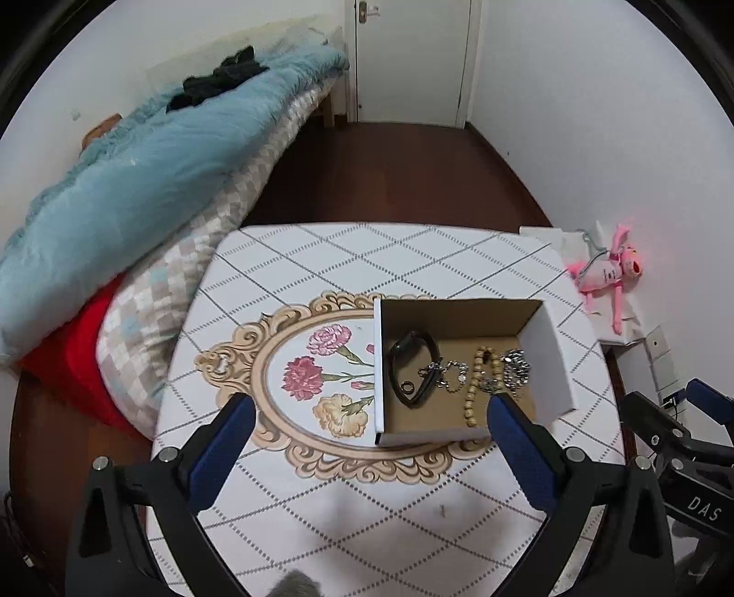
The camera depth at point (390, 90) is 158.7cm.
From where the picture was taken, point (274, 455) is about 23.3cm away.
The distance from the camera to point (464, 131) is 181.0cm.
Point (514, 320) has a depth from the camera of 27.7cm.
The depth of point (552, 250) is 39.5cm.
Point (478, 389) lies at roughly 26.9cm from the camera.
